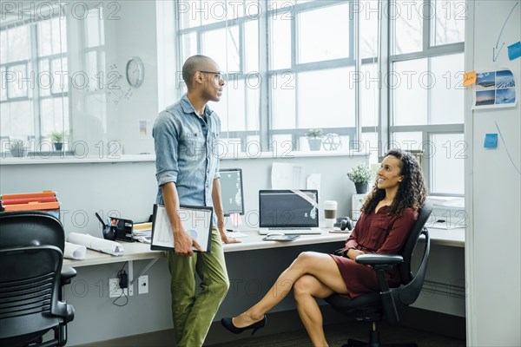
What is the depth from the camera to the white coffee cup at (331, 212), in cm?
359.6
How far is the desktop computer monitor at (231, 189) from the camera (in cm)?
347.9
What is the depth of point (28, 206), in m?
2.718
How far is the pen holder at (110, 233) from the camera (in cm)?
302.3
